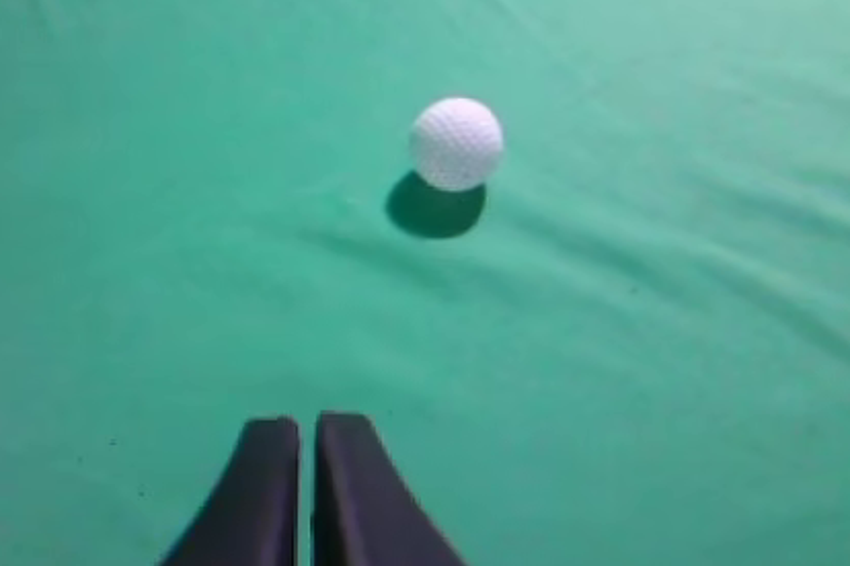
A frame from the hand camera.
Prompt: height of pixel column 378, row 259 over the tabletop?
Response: Measured up from the tabletop, pixel column 378, row 259 is at 0 cm.

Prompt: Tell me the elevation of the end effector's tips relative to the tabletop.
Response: The tool tip's height over the tabletop is 22 cm.

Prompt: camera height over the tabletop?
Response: The lens's height over the tabletop is 33 cm.

